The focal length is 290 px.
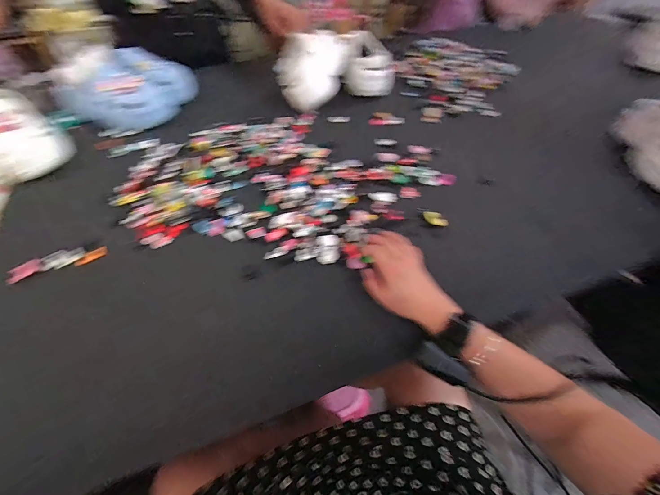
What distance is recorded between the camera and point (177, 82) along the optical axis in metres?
0.704

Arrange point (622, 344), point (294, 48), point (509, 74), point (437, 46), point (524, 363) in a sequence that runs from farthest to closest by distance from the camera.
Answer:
point (437, 46) → point (509, 74) → point (622, 344) → point (294, 48) → point (524, 363)

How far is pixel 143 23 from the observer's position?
807 mm

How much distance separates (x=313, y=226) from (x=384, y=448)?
406mm

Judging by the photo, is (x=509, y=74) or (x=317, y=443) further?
(x=509, y=74)

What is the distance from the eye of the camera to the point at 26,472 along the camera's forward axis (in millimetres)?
423

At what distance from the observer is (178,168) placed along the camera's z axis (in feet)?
2.003

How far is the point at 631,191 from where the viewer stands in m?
0.570

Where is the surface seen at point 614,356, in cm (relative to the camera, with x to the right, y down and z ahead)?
(76.2, 29.1, 78.0)

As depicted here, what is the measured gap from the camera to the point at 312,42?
2.227 feet

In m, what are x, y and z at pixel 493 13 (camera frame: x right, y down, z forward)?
(0.564, -0.809, 1.006)

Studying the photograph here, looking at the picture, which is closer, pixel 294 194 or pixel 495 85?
pixel 294 194

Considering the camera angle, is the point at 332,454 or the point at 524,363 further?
the point at 332,454

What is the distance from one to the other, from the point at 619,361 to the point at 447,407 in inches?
24.28

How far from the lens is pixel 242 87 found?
0.959m

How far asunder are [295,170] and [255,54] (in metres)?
0.575

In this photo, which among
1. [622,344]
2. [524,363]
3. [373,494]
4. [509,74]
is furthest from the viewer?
[509,74]

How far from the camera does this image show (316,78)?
2.324 ft

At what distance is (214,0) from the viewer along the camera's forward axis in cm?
81.8

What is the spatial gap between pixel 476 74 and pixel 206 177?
0.795 metres

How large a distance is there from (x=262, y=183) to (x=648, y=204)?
0.771 meters

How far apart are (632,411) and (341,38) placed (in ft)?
3.946

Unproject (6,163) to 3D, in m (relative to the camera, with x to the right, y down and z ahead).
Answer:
(-0.631, -0.164, 0.566)
